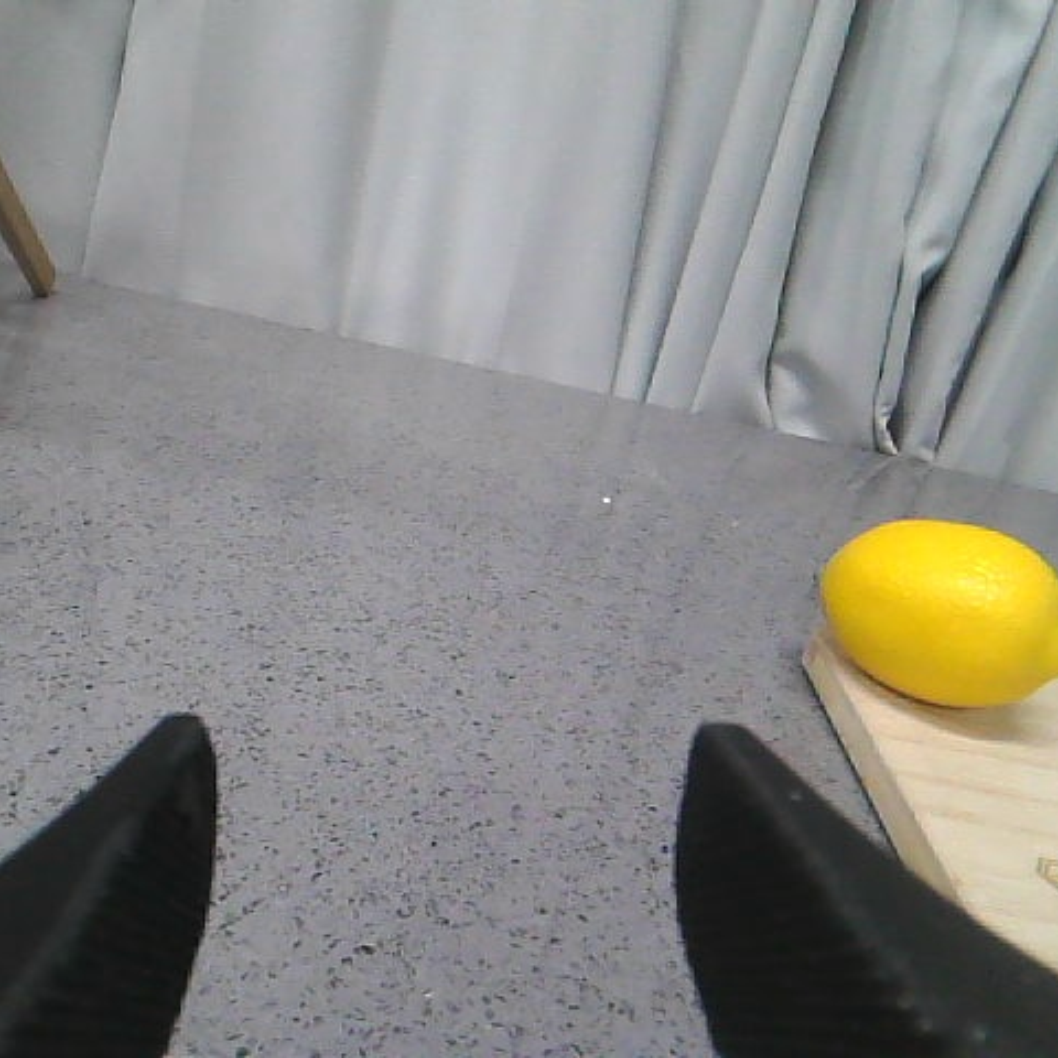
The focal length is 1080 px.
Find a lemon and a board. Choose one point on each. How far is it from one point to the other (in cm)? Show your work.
Lemon: at (948, 611), depth ≈ 38.0 cm
Board: at (1021, 805), depth ≈ 36.2 cm
Gap across the image ≈ 6.4 cm
Depth gap = 38.0 − 36.2 = 1.8 cm
Distance = √(gap across the image² + depth gap²) = √(6.4² + 1.8²) = 6.6 cm
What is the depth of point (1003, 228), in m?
0.706
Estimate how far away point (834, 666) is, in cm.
42.6
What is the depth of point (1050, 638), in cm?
37.5
